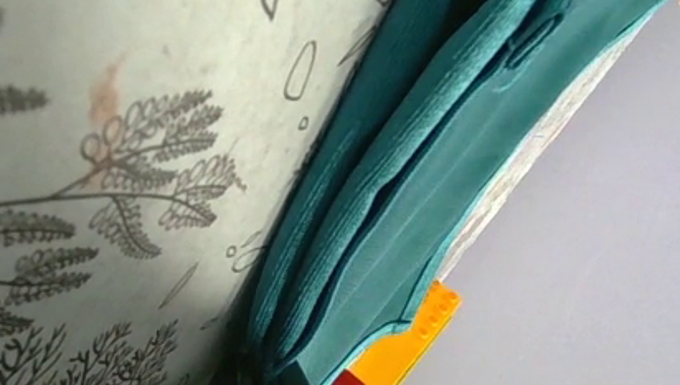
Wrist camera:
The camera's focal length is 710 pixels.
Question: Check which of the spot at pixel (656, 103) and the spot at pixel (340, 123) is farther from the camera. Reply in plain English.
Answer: My answer is the spot at pixel (656, 103).

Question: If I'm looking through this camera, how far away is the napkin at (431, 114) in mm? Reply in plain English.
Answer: About 106 millimeters from the camera.

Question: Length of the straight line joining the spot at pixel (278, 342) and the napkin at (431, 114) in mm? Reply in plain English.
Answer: 50 millimeters

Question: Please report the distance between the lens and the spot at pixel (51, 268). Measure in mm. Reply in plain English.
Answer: Looks like 61 millimeters.

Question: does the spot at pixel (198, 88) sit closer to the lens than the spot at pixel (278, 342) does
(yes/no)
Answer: yes

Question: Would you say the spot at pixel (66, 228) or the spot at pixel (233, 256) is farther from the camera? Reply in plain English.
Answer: The more distant is the spot at pixel (233, 256).

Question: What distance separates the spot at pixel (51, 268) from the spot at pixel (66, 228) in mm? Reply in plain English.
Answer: About 5 millimeters, straight-line.

